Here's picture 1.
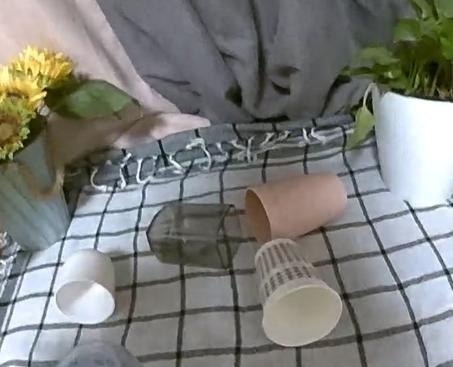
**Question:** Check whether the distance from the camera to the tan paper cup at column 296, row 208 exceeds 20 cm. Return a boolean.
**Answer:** true

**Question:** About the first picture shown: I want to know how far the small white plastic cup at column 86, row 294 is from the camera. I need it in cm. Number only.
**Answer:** 39.9

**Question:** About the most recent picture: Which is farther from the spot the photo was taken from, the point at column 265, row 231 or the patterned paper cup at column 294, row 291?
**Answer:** point at column 265, row 231

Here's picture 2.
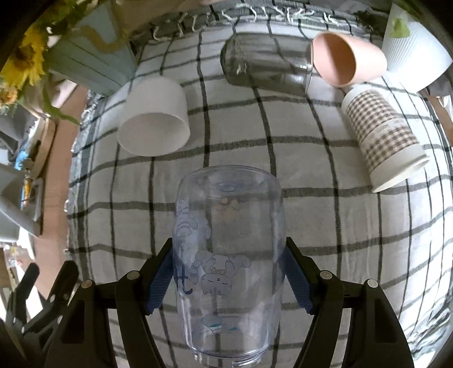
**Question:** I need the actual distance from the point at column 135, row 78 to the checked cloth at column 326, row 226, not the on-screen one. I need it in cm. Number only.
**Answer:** 33.9

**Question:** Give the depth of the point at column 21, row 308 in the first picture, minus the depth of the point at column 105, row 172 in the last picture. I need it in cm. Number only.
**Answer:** 27.5

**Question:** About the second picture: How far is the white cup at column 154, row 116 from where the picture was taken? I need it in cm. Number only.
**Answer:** 11.9

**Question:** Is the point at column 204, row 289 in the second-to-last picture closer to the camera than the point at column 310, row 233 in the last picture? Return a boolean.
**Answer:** false

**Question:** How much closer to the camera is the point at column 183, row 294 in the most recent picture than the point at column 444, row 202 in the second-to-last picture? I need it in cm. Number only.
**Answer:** 39.2

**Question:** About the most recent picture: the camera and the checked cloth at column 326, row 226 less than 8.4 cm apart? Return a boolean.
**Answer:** false

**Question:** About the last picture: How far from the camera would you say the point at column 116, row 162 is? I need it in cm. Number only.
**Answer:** 18.3

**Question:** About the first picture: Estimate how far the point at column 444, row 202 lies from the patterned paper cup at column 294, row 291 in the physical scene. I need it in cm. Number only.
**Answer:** 28.0

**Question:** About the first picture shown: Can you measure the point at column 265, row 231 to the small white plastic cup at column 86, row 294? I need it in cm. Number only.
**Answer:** 21.4

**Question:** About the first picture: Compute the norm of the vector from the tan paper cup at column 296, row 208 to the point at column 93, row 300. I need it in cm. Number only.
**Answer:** 24.0

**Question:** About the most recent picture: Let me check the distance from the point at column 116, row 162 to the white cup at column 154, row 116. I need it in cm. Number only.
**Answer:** 10.7

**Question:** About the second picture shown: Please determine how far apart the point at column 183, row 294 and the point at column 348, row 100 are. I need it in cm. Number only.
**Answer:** 20.6

